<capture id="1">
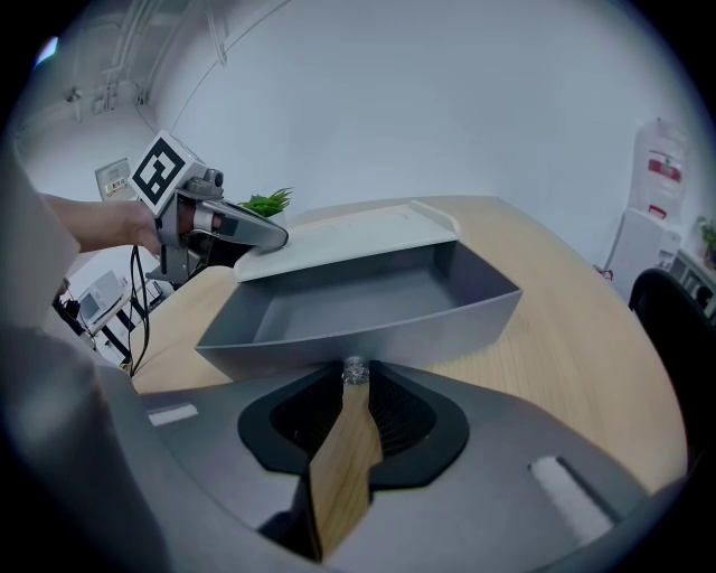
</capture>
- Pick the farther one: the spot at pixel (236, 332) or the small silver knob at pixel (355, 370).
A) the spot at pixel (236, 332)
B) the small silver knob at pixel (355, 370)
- A
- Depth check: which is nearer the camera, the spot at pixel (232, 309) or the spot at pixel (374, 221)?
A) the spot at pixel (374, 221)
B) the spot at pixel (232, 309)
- B
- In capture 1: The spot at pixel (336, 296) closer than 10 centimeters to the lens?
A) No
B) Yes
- A
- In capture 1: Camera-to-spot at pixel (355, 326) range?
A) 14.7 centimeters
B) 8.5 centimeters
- A
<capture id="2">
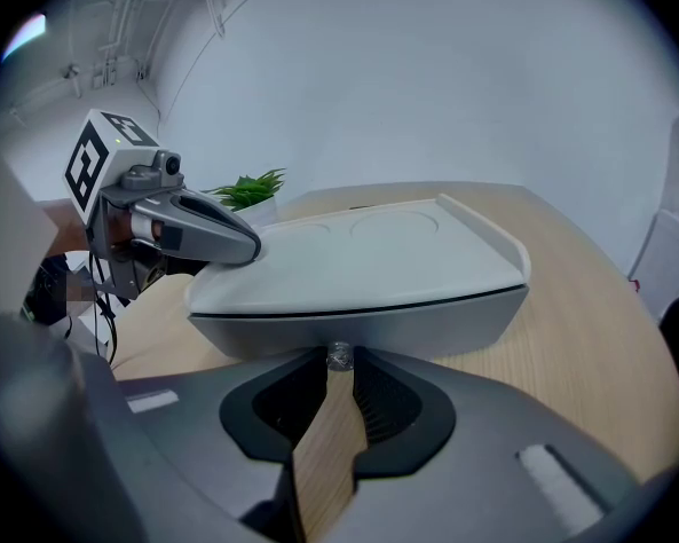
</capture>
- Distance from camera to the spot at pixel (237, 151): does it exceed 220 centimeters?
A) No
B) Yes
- A
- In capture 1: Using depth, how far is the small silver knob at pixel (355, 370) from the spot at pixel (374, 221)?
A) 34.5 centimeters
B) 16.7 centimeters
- B
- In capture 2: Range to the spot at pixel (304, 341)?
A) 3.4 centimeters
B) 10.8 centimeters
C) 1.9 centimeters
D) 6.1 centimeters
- B
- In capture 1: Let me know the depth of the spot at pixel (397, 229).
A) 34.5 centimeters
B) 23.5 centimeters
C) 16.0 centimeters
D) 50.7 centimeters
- C
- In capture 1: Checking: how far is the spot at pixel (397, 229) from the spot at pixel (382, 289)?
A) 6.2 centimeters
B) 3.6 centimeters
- A
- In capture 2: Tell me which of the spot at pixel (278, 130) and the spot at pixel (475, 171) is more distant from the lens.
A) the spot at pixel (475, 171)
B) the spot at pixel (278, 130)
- B
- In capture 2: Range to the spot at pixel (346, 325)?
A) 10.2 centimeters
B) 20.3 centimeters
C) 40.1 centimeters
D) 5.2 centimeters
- A
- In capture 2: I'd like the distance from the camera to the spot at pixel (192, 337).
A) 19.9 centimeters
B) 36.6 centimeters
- A
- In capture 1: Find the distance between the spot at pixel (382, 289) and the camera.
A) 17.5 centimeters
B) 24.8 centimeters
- A
